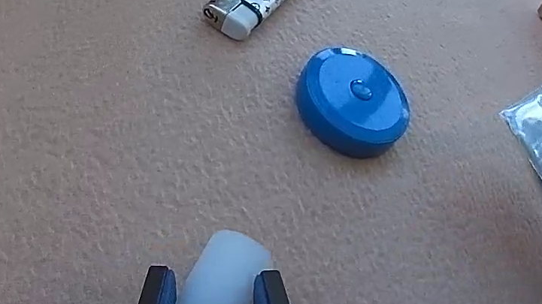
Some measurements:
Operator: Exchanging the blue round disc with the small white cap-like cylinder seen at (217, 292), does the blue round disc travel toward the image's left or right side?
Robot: left
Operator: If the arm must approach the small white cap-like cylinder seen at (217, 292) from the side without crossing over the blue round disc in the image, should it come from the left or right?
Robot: left
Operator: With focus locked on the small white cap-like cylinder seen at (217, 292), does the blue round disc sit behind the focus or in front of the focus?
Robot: behind the focus
